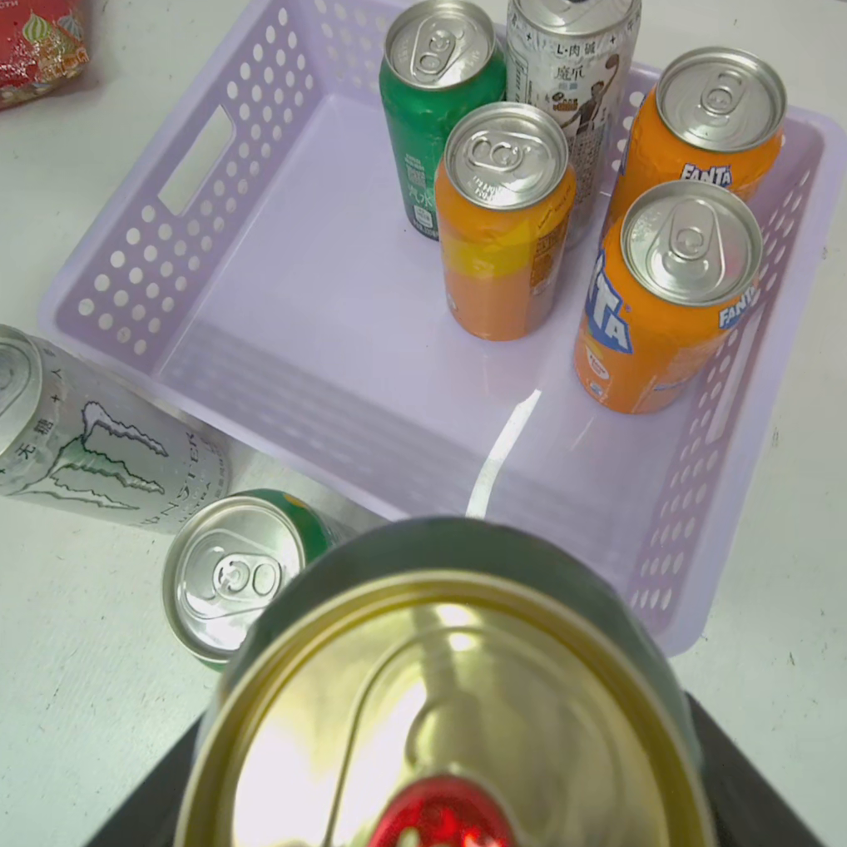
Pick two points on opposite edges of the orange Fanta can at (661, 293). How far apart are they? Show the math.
True size ≈ 6.1 cm
Opposite edges: (600, 249), (723, 339)
Size in the image = √((723 − 600)² + (339 − 249)²) = 152 px
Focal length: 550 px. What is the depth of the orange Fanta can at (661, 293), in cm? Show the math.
Depth = focal length × true size ÷ size in the image = 550 × 6.1 ÷ 152 = 22.1 cm
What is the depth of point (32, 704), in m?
0.301
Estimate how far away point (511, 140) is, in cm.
24.5
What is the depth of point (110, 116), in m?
0.430
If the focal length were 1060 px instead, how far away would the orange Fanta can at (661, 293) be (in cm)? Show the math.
Depth = focal length × true size ÷ size in the image = 1060 × 6.1 ÷ 152 = 42.5 cm
